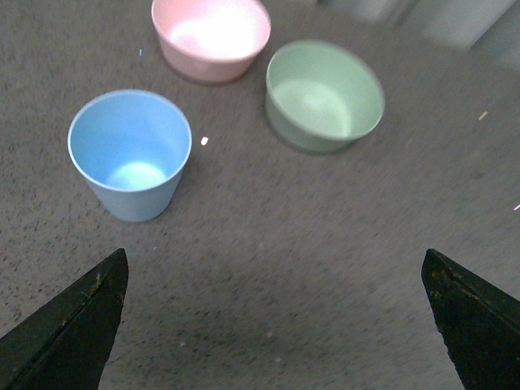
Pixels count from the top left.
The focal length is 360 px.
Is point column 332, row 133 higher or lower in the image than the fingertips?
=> higher
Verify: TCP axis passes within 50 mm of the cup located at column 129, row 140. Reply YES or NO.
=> NO
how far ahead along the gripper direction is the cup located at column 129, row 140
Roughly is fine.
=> 178 mm
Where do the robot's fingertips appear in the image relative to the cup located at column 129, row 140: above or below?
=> below
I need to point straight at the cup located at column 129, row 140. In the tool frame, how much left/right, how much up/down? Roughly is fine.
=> left by 93 mm and down by 43 mm
